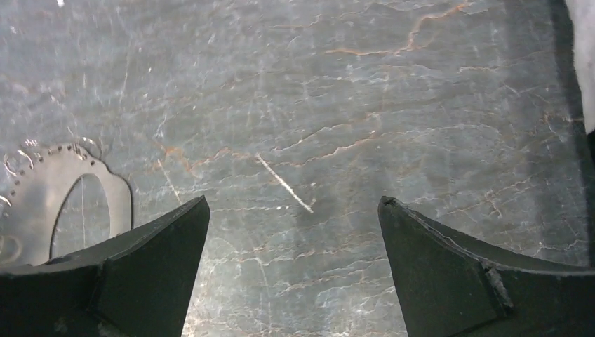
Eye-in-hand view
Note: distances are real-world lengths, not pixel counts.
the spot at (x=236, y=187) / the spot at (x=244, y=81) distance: 0.10 meters
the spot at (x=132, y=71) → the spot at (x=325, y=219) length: 0.23 meters
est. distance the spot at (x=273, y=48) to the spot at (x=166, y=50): 0.11 meters
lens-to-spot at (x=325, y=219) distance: 0.25 meters
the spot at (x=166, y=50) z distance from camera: 0.29 meters
